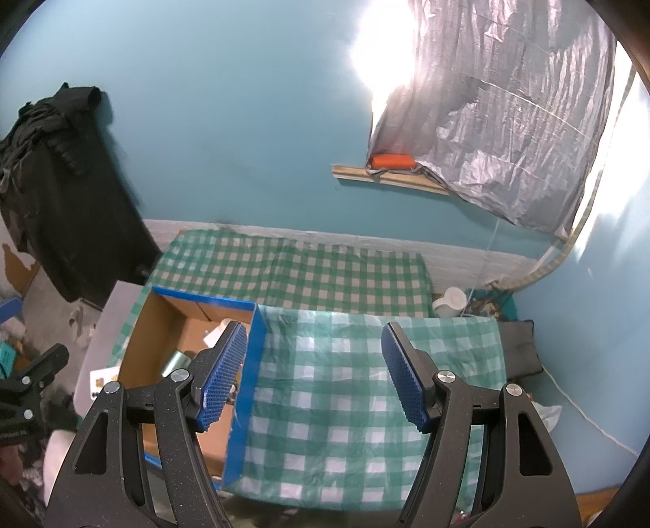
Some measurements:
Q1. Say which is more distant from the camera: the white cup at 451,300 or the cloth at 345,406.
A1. The white cup.

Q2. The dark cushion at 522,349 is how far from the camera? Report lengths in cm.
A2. About 81.2 cm.

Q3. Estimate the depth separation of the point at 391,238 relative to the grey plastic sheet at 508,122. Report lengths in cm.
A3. About 47.0 cm.

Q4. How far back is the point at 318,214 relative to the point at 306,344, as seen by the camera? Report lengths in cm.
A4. About 49.5 cm.

